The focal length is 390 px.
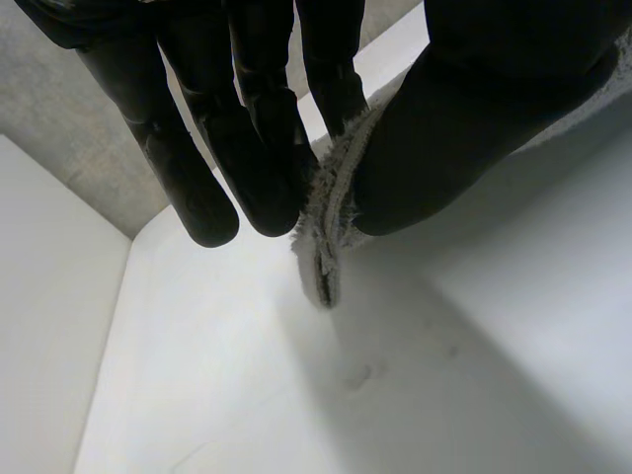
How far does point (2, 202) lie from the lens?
48.2cm

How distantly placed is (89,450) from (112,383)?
0.066 metres

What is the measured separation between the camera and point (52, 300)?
0.437m

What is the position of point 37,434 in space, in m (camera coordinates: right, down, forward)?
(-0.232, 0.161, 0.318)

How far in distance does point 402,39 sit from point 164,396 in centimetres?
60.1

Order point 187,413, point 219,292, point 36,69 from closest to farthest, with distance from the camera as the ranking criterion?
point 187,413
point 219,292
point 36,69

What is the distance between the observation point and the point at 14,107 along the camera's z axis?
0.585 metres

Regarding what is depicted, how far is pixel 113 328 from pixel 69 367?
86mm

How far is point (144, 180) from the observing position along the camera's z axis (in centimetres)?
68.7

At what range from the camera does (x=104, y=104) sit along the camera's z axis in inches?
24.27

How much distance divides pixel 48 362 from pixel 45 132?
41.1cm

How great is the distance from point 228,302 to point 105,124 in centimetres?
45.4

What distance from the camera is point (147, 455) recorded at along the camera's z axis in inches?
10.89

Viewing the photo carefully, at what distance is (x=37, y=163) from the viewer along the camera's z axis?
2.018 feet

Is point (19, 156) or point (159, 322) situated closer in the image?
point (159, 322)

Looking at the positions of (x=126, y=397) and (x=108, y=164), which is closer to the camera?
(x=126, y=397)

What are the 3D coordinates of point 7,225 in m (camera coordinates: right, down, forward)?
(-0.372, -0.018, 0.462)

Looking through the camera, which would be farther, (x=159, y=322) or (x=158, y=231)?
(x=158, y=231)

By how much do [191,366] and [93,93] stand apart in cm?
50.8

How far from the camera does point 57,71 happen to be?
1.904 feet

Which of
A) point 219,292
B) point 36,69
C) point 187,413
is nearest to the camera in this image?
point 187,413

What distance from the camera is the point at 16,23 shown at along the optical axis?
543 mm

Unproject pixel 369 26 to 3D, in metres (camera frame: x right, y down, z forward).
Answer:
(0.093, -0.378, 0.678)
